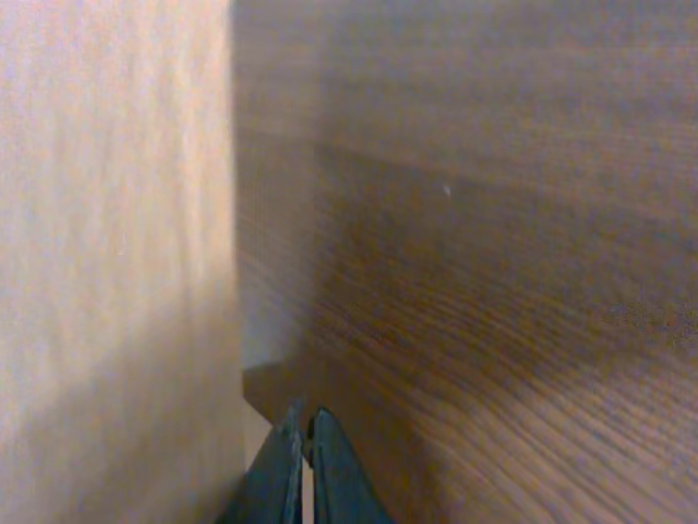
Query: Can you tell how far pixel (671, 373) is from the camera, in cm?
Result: ~14.8 centimetres.
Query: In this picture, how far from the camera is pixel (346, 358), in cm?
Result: ~23.3 centimetres.
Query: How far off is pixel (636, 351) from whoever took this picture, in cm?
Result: ~15.5 centimetres.
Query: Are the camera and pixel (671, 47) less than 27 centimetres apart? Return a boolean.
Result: True
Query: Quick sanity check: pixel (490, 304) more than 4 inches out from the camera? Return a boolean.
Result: True
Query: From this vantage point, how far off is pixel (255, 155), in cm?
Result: ~33.3 centimetres.
